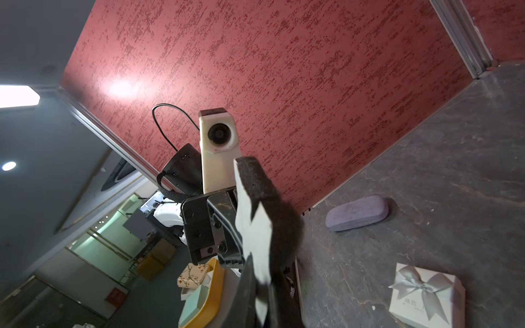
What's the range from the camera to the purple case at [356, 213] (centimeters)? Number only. 45.2
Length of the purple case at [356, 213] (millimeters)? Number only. 154
